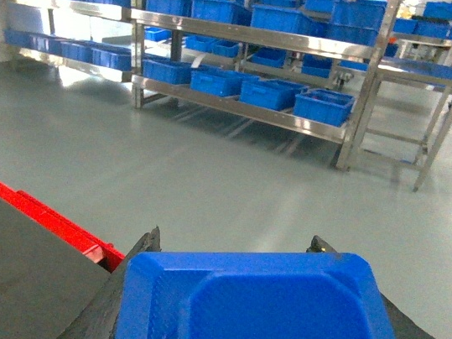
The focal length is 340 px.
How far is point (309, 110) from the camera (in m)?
2.419
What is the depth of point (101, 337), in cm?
6.3
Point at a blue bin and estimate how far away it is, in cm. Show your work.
Position in the image: (241, 310)
Opposite edges: (121, 309), (385, 309)
Span in pixels = 385 - 121 = 264 px
Physical span ≈ 5.0 cm
Distance from the camera = focal length * physical span / span in pixels = 340 * 5.0 / 264 = 6.4 cm
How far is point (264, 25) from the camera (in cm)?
237.8
